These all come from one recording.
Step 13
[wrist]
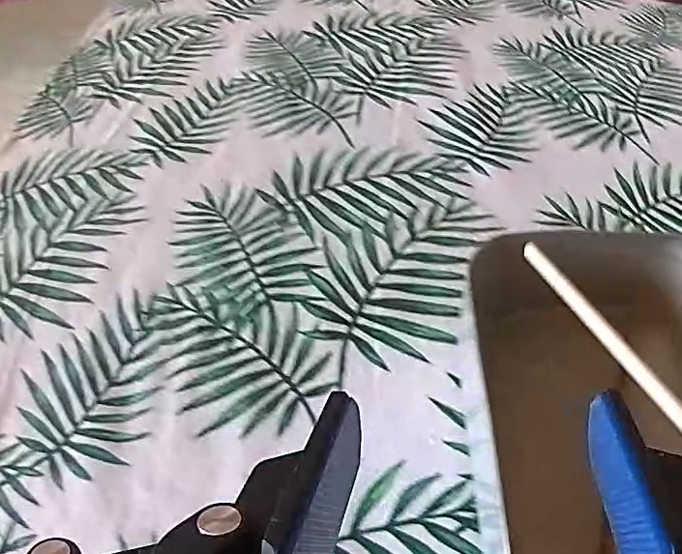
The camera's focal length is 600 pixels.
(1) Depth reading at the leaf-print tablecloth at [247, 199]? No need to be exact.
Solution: roughly 347 millimetres
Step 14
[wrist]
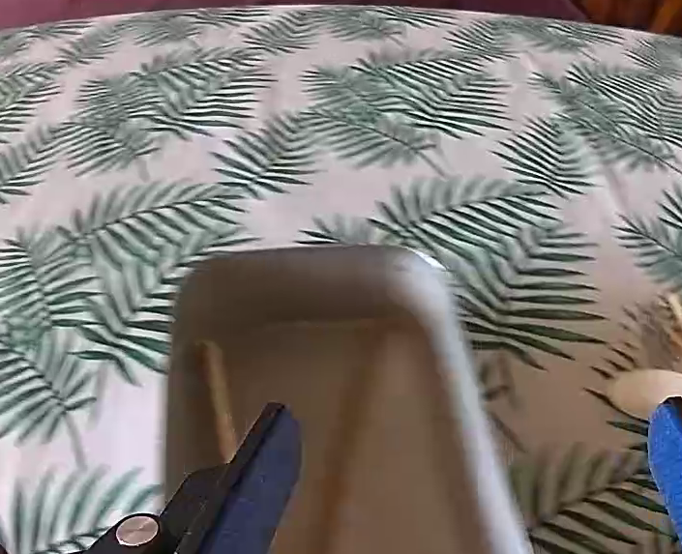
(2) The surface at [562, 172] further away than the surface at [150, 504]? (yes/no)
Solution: yes
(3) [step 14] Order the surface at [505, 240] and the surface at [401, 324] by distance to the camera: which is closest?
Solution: the surface at [401, 324]
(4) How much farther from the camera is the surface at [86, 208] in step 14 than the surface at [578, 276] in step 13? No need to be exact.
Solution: 117 millimetres
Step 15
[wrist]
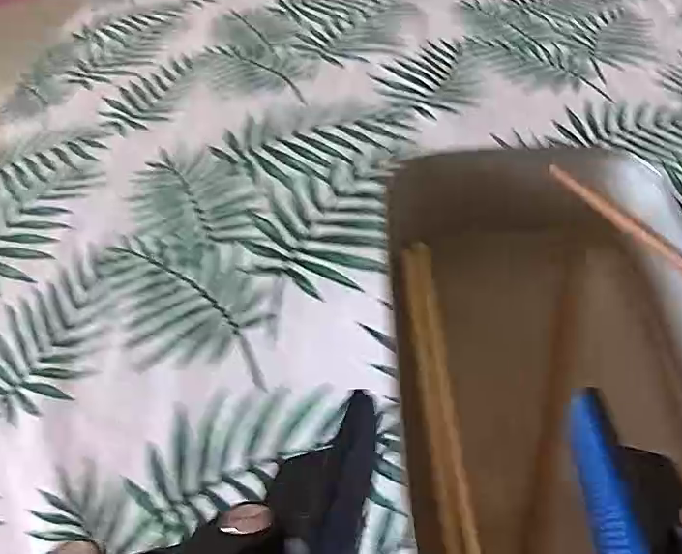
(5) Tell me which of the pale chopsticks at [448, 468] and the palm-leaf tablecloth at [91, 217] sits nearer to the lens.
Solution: the pale chopsticks
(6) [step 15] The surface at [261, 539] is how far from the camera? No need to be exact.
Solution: roughly 81 millimetres
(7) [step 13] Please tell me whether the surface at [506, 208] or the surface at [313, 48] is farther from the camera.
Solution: the surface at [313, 48]
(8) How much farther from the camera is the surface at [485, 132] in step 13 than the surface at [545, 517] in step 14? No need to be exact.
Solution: 143 millimetres
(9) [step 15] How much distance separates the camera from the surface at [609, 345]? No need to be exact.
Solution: roughly 237 millimetres
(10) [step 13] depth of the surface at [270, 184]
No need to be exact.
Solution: roughly 356 millimetres
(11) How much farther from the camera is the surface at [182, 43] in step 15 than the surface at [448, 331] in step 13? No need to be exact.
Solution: 186 millimetres
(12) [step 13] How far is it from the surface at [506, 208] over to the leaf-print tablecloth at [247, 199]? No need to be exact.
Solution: roughly 152 millimetres
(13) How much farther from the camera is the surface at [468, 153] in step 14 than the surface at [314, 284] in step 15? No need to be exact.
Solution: 145 millimetres
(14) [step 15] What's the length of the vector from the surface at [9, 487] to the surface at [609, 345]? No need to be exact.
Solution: roughly 275 millimetres
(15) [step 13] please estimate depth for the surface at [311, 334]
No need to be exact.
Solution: roughly 284 millimetres
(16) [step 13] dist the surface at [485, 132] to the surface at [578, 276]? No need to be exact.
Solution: roughly 154 millimetres
